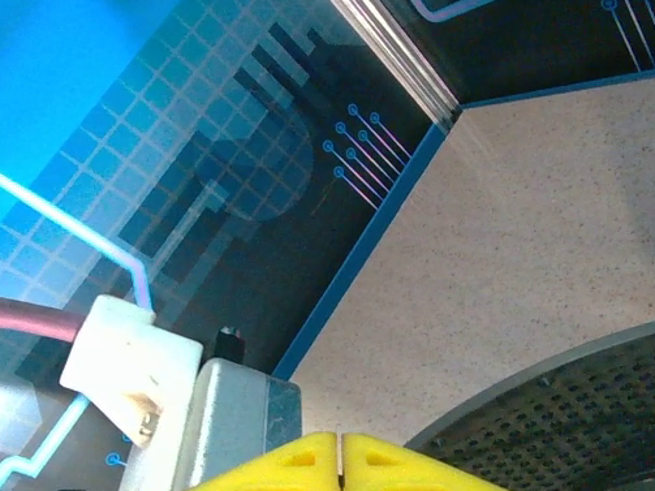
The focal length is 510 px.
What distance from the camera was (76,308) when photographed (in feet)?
2.07

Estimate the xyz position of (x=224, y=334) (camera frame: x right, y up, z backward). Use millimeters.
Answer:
(-27, -24, -135)

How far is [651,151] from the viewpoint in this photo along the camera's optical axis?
20.11 inches

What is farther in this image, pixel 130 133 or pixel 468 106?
pixel 468 106

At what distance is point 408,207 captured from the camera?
0.77 metres

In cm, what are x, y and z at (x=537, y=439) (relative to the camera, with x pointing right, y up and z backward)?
(5.0, -4.7, -11.9)

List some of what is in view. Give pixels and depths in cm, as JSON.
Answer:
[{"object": "white clip", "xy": [132, 350], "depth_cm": 12.1}]

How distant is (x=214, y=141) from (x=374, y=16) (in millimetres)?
312

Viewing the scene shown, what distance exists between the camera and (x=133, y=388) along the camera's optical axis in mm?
121

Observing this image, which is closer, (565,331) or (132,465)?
(132,465)

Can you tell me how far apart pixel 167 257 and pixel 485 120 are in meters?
0.50

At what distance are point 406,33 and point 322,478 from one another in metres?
0.82

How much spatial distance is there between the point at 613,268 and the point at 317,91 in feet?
1.59

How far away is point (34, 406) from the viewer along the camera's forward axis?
618 mm

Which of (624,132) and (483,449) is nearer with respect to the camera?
(483,449)

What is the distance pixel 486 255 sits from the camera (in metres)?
0.59

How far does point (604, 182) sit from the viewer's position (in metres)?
0.53

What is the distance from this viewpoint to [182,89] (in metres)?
0.67
